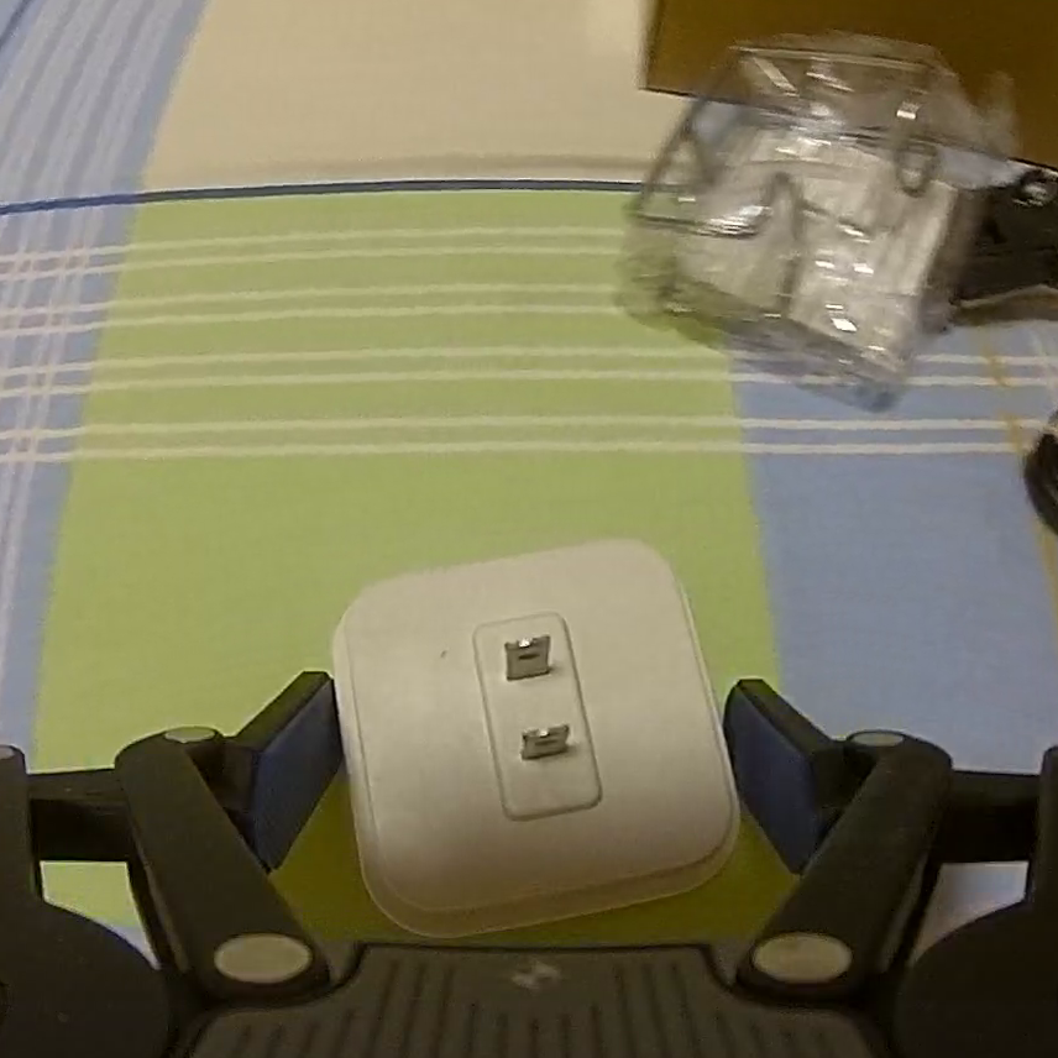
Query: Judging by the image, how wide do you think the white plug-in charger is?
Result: 55 millimetres
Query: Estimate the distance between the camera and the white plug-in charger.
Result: 131 millimetres
